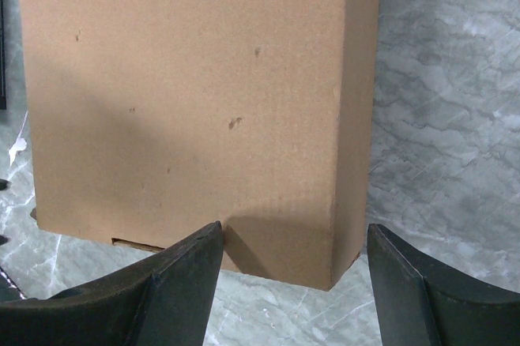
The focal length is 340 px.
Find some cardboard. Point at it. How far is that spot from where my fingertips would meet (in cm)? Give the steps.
Where the fingertips would meet: at (295, 231), depth ≈ 14.9 cm
Cardboard: at (201, 96), depth ≈ 14.8 cm
Forward = object depth − fingertip depth = 14.8 − 14.9 = -0.1 cm
Right of the fingertips ≈ -4.1 cm
Down from the fingertips ≈ -5.8 cm
Distance = √(forward² + right² + down²) = √((-0.1)² + (-4.1)² + (-5.8)²) = 7.1 cm
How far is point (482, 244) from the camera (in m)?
0.171
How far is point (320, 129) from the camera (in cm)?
13.0
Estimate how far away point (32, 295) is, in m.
0.318
